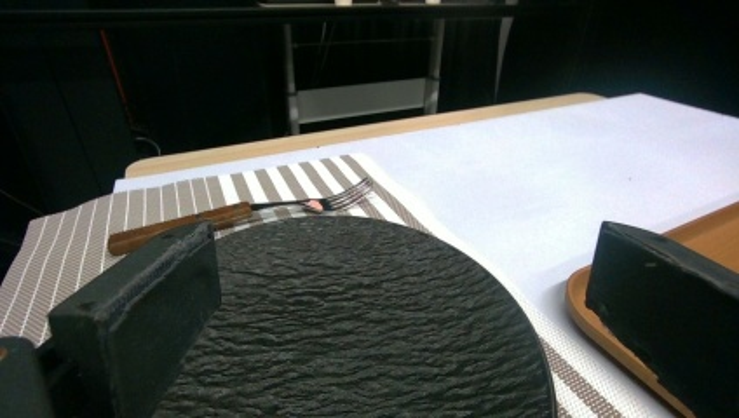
(1) distance from camera to point (82,277)? Answer in a sentence.
Solution: The depth is 247 mm.
(2) Depth reading at point (527,128)? Answer in a sentence.
Solution: The camera is 510 mm from point (527,128).
(3) How far is point (82,277) away from point (495,303)? Answer in a sentence.
Solution: They're about 261 mm apart.
(4) what is distance of point (20,237) to the camera
Tell me briefly.
Solution: 1010 mm from the camera.
(5) What depth does the camera see point (495,303) at? Tell me briefly.
Solution: Depth: 204 mm.
(6) Of point (673,140) and point (525,394), which lies nearer to the camera? Tell me briefly.
Solution: Closer: point (525,394)
(7) How far into the scene is point (138,119), counting from the camera? Tell me briefly.
Solution: Roughly 1379 mm.
